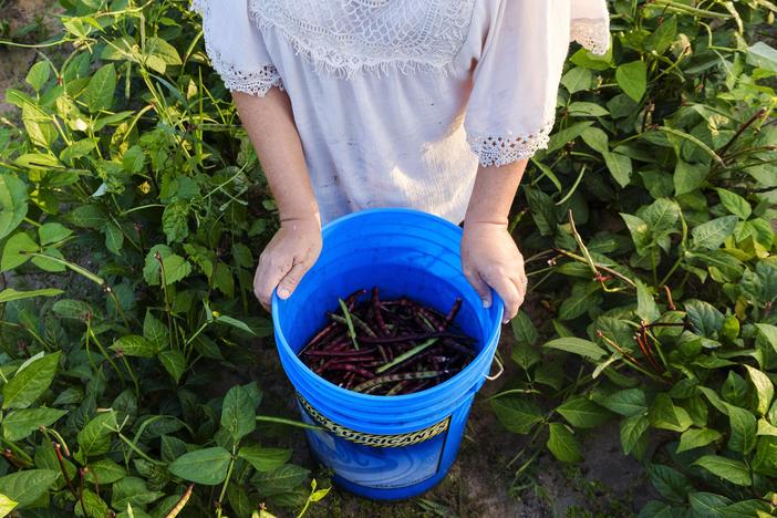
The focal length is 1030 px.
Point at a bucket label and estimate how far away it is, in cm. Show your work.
Pixel: (376, 452)
Edges: (309, 441), (441, 463)
Size in pixels = √((441 - 309)² + (463 - 441)²) = 134 px
Physical size ≈ 19.7 cm
Depth = focal length × physical size / size in pixels = 1030 × 19.7 / 134 = 151.4 cm
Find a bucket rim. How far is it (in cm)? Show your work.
Pixel: (395, 397)
Edges: (273, 320), (501, 318)
Size in pixels = √((501 - 273)² + (320 - 318)²) = 228 px
Physical size ≈ 29.2 cm
Depth = focal length × physical size / size in pixels = 1030 × 29.2 / 228 = 131.9 cm
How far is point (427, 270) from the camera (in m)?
1.596
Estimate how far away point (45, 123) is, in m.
1.538
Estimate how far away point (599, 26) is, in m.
1.381
